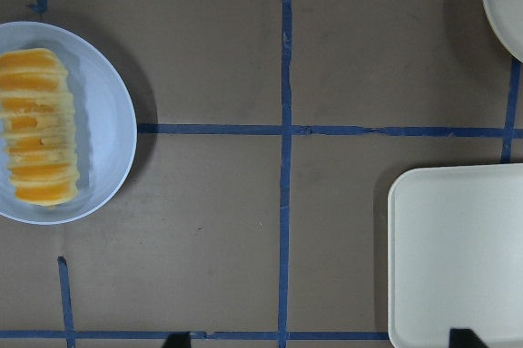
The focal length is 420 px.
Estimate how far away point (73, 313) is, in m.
0.481
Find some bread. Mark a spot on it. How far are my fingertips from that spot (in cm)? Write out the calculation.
Where the fingertips would meet: at (317, 339), depth ≈ 16.0 cm
Bread: at (34, 97), depth ≈ 39.0 cm
Forward = object depth - fingertip depth = 39.0 - 16.0 = 23.0 cm
Right of the fingertips ≈ -24.5 cm
Down from the fingertips ≈ -14.2 cm
Straight-line distance = sqrt(forward^2 + right^2 + down^2) = sqrt(23.0^2 + (-24.5)^2 + (-14.2)^2) = 36.5 cm
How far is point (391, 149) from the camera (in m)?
0.449
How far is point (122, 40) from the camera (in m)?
0.423
